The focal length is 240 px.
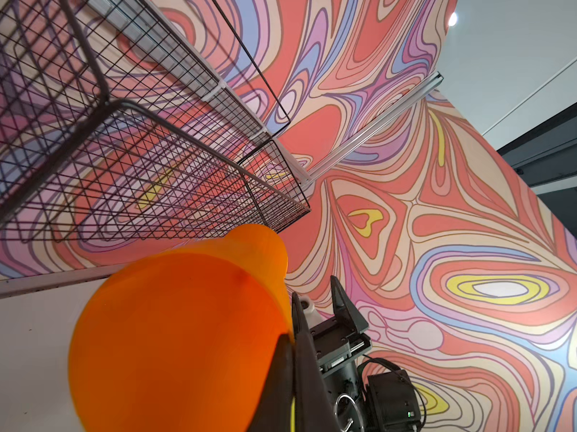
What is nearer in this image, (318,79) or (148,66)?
(148,66)

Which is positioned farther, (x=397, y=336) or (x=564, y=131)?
(x=564, y=131)

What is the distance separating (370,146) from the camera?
0.811 m

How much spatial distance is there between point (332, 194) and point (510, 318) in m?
0.593

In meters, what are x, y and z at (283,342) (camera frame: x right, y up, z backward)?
(-0.002, -0.042, -0.086)

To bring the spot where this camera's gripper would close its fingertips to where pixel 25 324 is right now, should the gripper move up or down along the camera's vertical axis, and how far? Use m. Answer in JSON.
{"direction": "down", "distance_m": 0.110}

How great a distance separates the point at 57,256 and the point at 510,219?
1.070m

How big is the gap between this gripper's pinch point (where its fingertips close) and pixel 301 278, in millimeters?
772

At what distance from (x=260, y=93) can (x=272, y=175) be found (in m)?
0.313

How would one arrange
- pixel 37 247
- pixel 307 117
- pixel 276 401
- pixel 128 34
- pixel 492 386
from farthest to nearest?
pixel 492 386 > pixel 307 117 > pixel 37 247 > pixel 128 34 > pixel 276 401

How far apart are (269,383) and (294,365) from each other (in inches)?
0.62

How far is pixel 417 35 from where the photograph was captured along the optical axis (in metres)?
0.549

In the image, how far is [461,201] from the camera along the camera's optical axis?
71.7cm

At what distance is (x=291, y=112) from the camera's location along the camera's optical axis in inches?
20.46

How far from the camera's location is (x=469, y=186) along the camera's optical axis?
0.712 meters

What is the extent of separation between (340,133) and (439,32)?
318mm

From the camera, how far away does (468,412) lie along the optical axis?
2.272 ft

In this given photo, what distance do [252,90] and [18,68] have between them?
27.2 cm

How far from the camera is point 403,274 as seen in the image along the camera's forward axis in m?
0.753

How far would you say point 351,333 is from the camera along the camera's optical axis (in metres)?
0.346

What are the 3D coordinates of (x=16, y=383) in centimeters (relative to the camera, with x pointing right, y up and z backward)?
(-38.1, -21.9, -34.1)

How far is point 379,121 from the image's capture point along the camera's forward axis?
2.589ft

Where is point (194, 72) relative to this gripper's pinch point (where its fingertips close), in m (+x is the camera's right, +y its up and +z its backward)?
(-0.099, 0.193, -0.160)

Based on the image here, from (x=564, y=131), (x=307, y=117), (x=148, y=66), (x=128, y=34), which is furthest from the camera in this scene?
(x=564, y=131)

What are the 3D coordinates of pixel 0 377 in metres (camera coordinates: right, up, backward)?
(-0.393, -0.206, -0.331)

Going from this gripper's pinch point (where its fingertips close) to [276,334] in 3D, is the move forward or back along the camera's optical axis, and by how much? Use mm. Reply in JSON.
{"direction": "forward", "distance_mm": 38}

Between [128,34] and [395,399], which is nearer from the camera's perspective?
[128,34]
